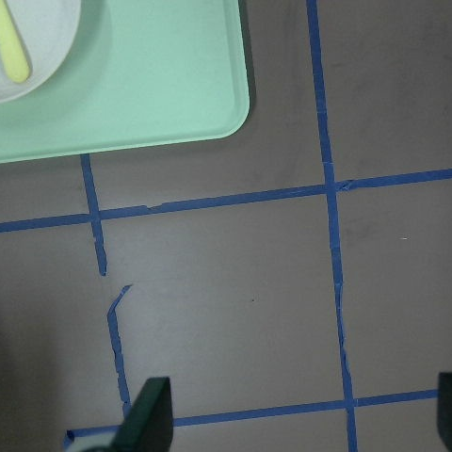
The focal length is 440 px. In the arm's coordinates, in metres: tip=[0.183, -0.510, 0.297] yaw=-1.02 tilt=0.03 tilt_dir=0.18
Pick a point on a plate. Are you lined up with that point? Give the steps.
Plate: at (46, 24)
Spot straight below the gripper: (280, 260)
Error right in the picture ≈ -0.221 m
Error up in the picture ≈ 0.238 m
Picture right, in the arm's axes = (cos(yaw), sin(yaw)) = (cos(-1.02), sin(-1.02)) = (0.523, -0.852)
Picture up, in the arm's axes = (-sin(yaw), cos(yaw)) = (0.852, 0.523)
Move = error right · picture right + error up · picture up = -0.221 · (0.523, -0.852) + 0.238 · (0.852, 0.523) = (0.087, 0.313) m
New position = tip + move = (0.183, -0.510) + (0.087, 0.313) = (0.270, -0.197) m
Distance to move = √(0.087² + 0.313²) = 0.325 m
Lined up (within 0.02 m)? 0.325 ≥ 0.02, so no
